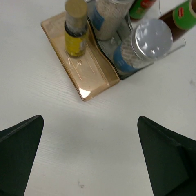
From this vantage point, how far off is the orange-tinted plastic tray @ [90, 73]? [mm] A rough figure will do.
351
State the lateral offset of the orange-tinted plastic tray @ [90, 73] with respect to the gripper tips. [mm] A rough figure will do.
9 left
